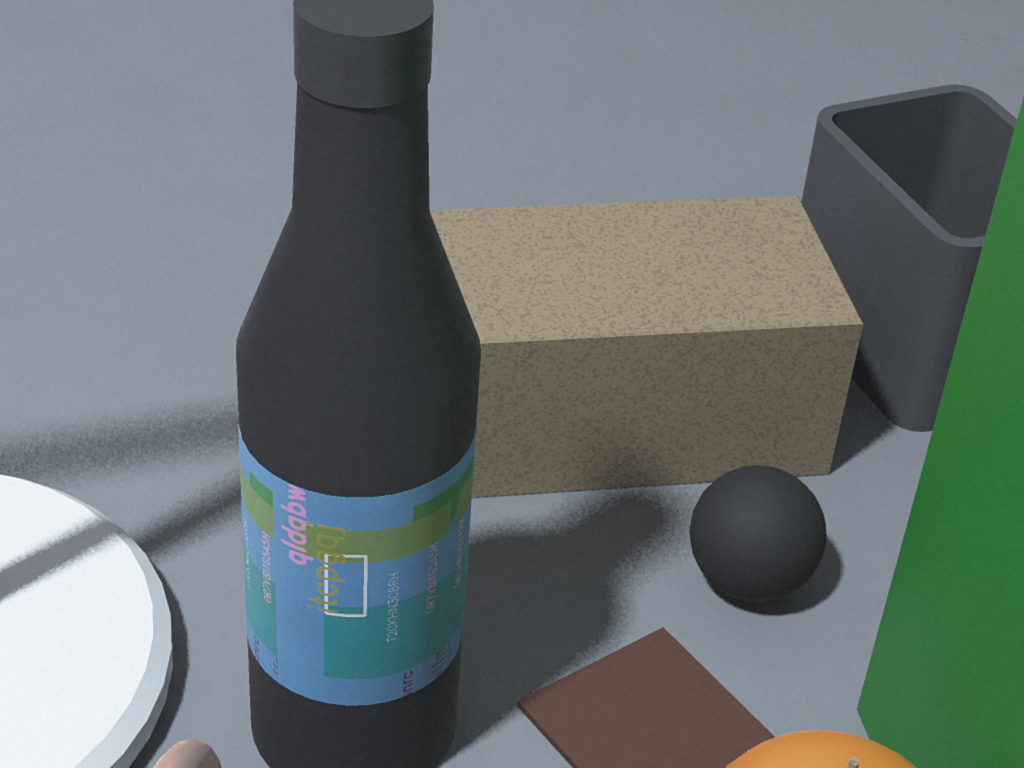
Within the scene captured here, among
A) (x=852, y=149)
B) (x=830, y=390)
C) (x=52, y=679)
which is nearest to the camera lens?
(x=52, y=679)

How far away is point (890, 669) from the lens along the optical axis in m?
0.52

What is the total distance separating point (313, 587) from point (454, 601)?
4.3 cm

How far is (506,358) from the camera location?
0.58 metres

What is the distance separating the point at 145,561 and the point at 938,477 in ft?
0.79

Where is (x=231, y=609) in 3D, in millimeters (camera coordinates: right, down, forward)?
(-87, 70, 567)

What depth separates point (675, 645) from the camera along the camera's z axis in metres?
0.56

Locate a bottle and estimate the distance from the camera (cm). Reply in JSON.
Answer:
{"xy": [357, 416], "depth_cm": 42.6}

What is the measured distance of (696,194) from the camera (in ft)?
2.52

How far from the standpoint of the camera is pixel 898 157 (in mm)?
695

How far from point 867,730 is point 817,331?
12.9 cm

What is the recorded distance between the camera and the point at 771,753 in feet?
1.51

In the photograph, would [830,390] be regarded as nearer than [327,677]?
No

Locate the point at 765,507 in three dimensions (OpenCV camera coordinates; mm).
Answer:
(77, 38, 558)

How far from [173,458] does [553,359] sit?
137mm

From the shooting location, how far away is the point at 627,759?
0.53m

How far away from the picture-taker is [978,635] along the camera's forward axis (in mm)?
462

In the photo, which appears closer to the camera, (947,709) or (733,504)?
(947,709)

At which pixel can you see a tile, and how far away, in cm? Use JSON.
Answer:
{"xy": [644, 711], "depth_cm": 54.2}
